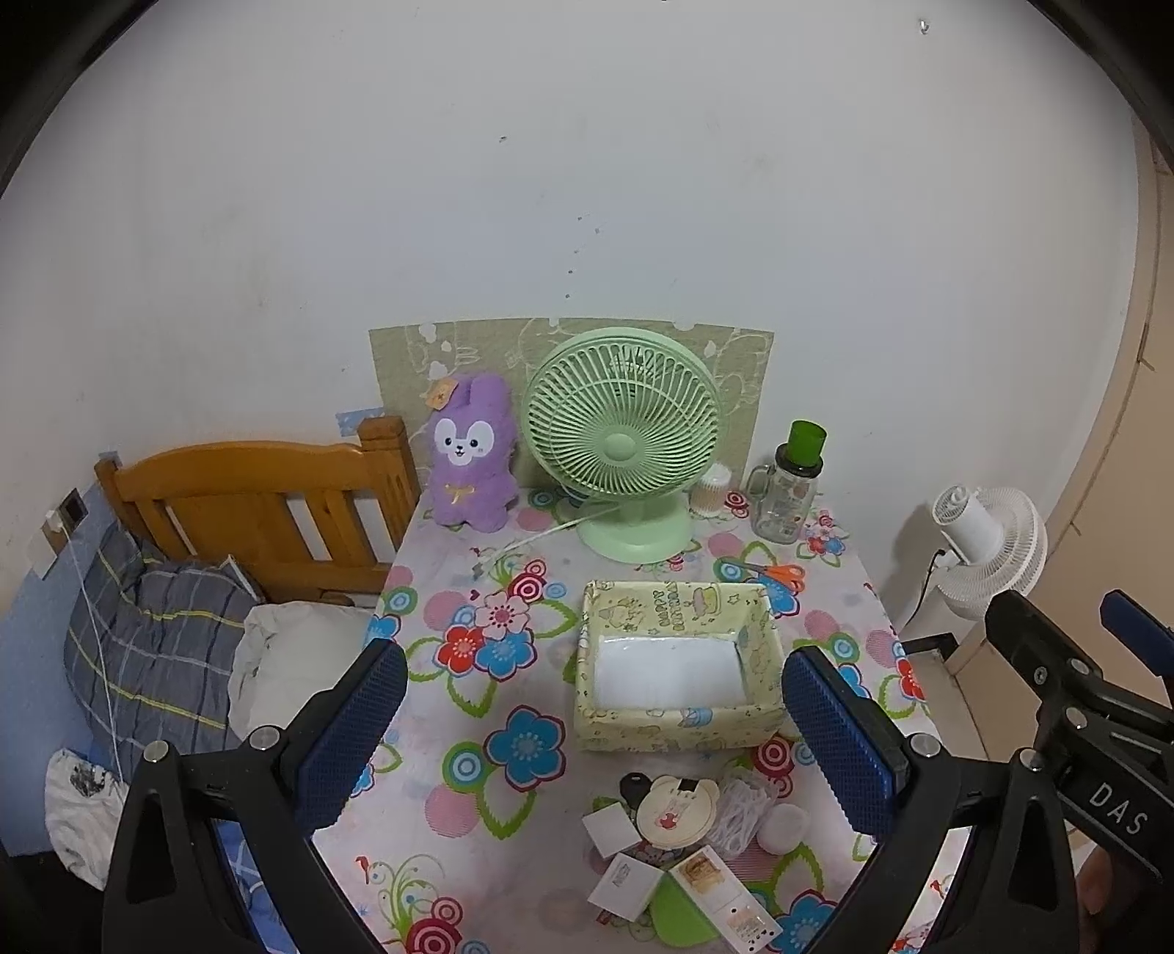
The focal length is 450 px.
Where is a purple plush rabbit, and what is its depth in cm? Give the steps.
Location: (475, 432)
Edge pixels: (471, 378), (473, 528)
Span in pixels = sqrt((473 - 471)**2 + (528 - 378)**2) = 150 px
True span ~ 22.2 cm
Depth = focal length * true span / span in pixels = 450 * 22.2 / 150 = 66.6 cm
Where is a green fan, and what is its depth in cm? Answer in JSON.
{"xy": [621, 412], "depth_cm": 43.3}
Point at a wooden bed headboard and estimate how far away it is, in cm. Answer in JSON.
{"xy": [226, 492], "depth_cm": 69.1}
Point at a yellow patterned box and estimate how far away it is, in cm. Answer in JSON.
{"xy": [679, 664], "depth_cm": 49.0}
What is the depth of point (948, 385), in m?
0.632
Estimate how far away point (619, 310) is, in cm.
58.0
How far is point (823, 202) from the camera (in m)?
0.460
